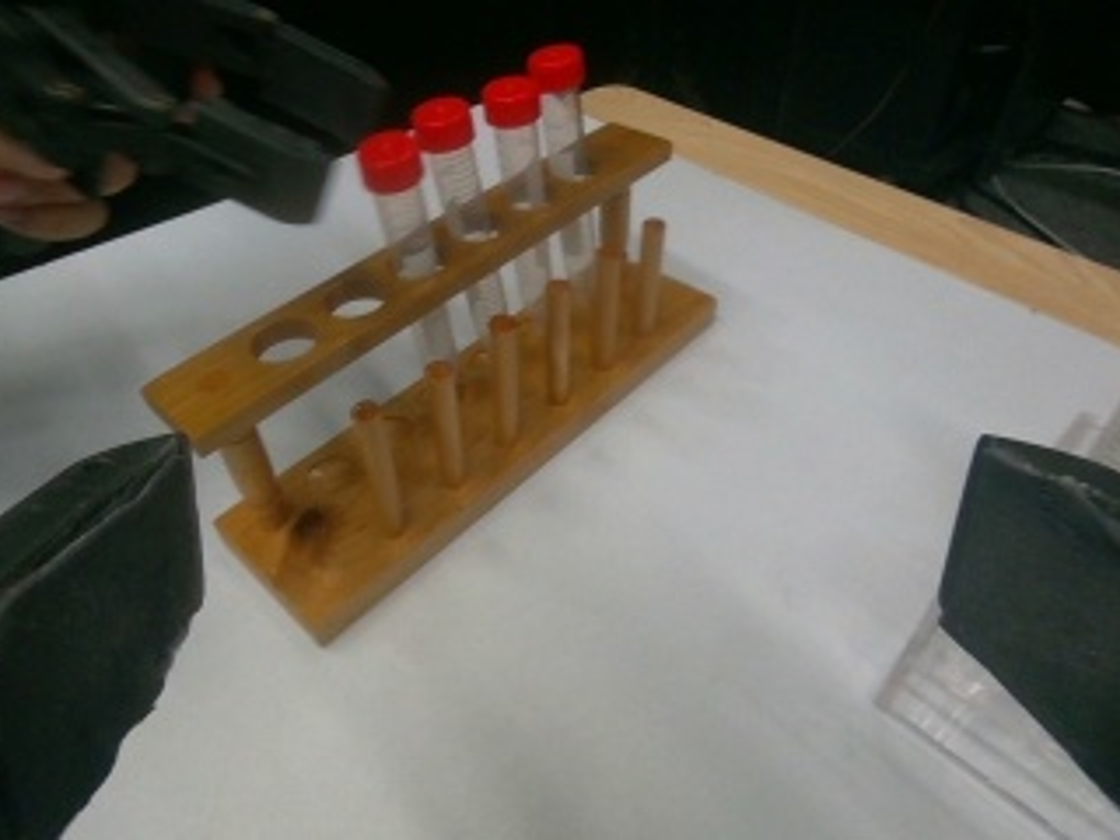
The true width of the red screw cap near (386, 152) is 2 centimeters.
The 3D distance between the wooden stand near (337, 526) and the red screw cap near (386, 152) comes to 13 centimeters.
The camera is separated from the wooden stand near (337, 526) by 28 centimeters.
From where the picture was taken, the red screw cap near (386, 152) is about 24 centimeters away.
